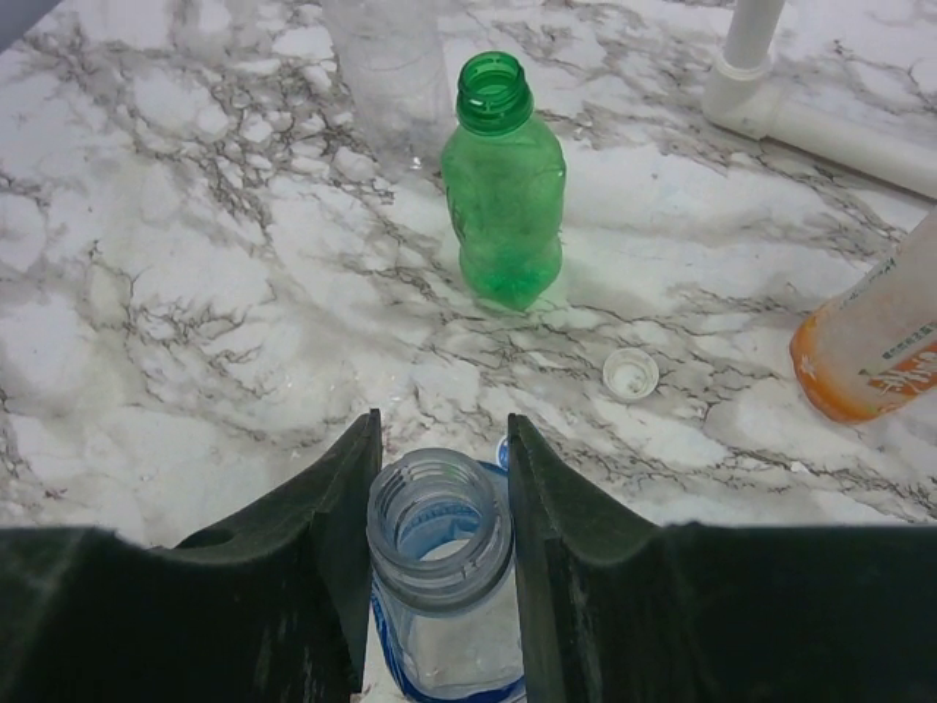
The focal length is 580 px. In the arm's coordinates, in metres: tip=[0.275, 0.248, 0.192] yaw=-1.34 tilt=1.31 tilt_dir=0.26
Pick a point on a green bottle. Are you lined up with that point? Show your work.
Green bottle: at (502, 157)
Going straight down, the gripper lands at: (499, 533)
Offset right in the picture ≈ 0.015 m
Offset up in the picture ≈ 0.134 m
Picture right, in the arm's axes = (cos(yaw), sin(yaw)) = (cos(-1.34), sin(-1.34)) = (0.229, -0.973)
Picture up, in the arm's axes = (-sin(yaw), cos(yaw)) = (0.973, 0.229)
Move = offset right × picture right + offset up × picture up = 0.015 × (0.229, -0.973) + 0.134 × (0.973, 0.229) = (0.134, 0.016) m
New position = tip + move = (0.275, 0.248) + (0.134, 0.016) = (0.409, 0.264) m
Length of the move = √(0.134² + 0.016²) = 0.135 m
Lined up (within 0.02 m)? 0.135 ≥ 0.02, so no
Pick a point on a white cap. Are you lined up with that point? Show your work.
White cap: at (630, 372)
Going straight down, the gripper lands at: (499, 533)
Offset right in the picture ≈ 0.079 m
Offset up in the picture ≈ 0.087 m
Picture right, in the arm's axes = (cos(yaw), sin(yaw)) = (cos(-1.34), sin(-1.34)) = (0.229, -0.973)
Picture up, in the arm's axes = (-sin(yaw), cos(yaw)) = (0.973, 0.229)
Move = offset right × picture right + offset up × picture up = 0.079 × (0.229, -0.973) + 0.087 × (0.973, 0.229) = (0.103, -0.057) m
New position = tip + move = (0.275, 0.248) + (0.103, -0.057) = (0.378, 0.191) m
Length of the move = √(0.103² + (-0.057)²) = 0.118 m
Lined up (within 0.02 m)? 0.118 ≥ 0.02, so no
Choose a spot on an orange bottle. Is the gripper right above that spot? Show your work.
Orange bottle: at (864, 352)
Going straight down, the gripper lands at: (499, 533)
Offset right in the picture ≈ 0.169 m
Offset up in the picture ≈ 0.061 m
Picture right, in the arm's axes = (cos(yaw), sin(yaw)) = (cos(-1.34), sin(-1.34)) = (0.229, -0.973)
Picture up, in the arm's axes = (-sin(yaw), cos(yaw)) = (0.973, 0.229)
Move = offset right × picture right + offset up × picture up = 0.169 × (0.229, -0.973) + 0.061 × (0.973, 0.229) = (0.098, -0.150) m
New position = tip + move = (0.275, 0.248) + (0.098, -0.150) = (0.373, 0.098) m
Length of the move = √(0.098² + (-0.150)²) = 0.179 m
Lined up (within 0.02 m)? 0.179 ≥ 0.02, so no
